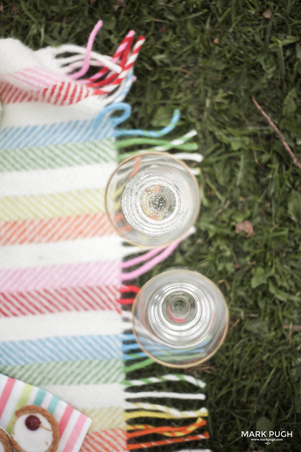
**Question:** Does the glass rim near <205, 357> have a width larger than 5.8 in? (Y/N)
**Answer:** N.

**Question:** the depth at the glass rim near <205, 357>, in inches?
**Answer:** Approximately 15.8 in.

